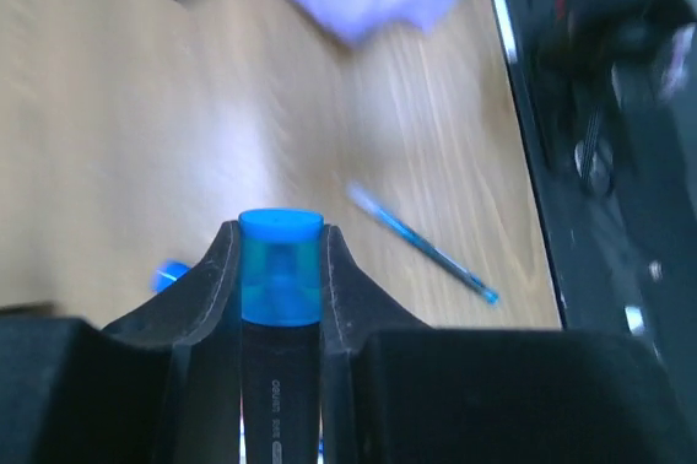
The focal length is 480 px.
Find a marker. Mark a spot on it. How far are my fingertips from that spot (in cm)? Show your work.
Where the fingertips would meet: pixel (286, 236), depth ≈ 14.9 cm
Marker: pixel (360, 197), depth ≈ 38.3 cm
Ahead = object depth − fingertip depth = 38.3 − 14.9 = 23.4 cm
Right of the fingertips ≈ 4.8 cm
Down from the fingertips ≈ -0.1 cm
Distance = √(ahead² + right² + down²) = √(23.4² + 4.8² + (-0.1)²) = 23.9 cm
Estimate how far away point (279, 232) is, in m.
0.12
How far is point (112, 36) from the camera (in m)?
0.41
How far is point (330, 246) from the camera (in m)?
0.12
